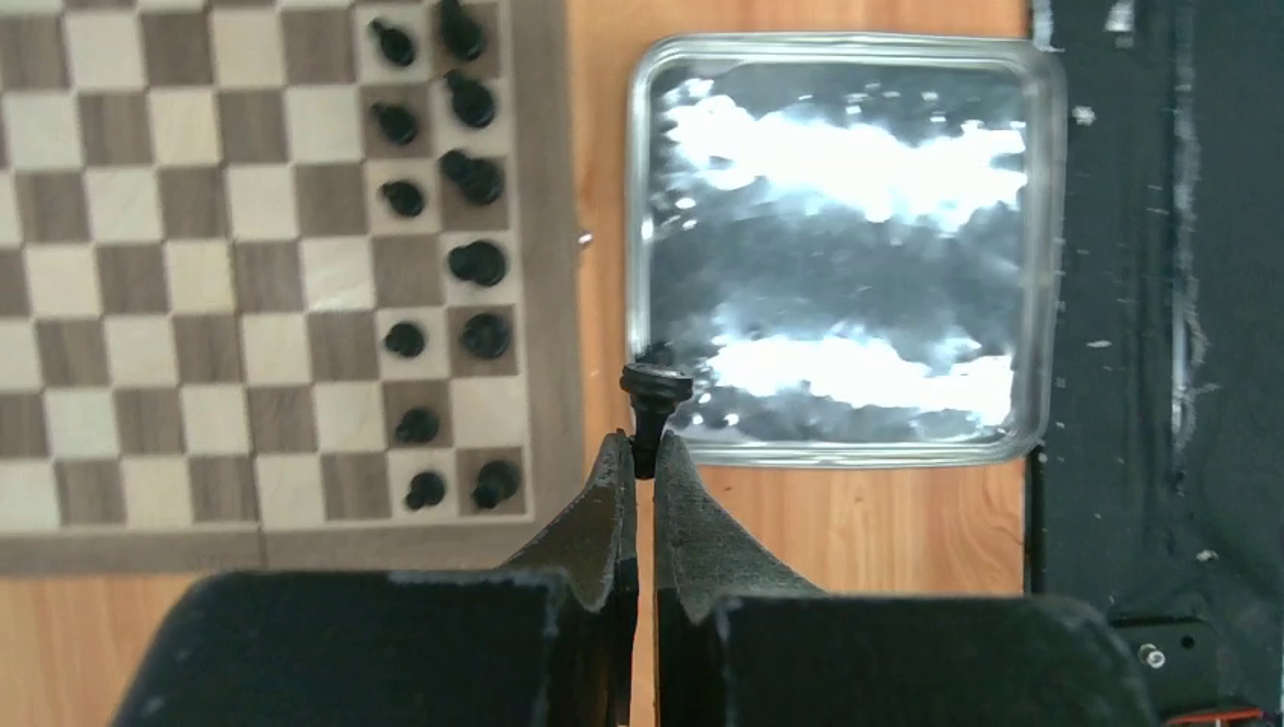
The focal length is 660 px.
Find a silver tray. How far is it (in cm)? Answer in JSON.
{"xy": [848, 158], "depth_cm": 29.1}
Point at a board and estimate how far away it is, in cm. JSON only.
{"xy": [215, 265], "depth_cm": 27.4}
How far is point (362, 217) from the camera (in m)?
0.272
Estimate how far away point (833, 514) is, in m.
0.315
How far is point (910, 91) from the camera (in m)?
0.288
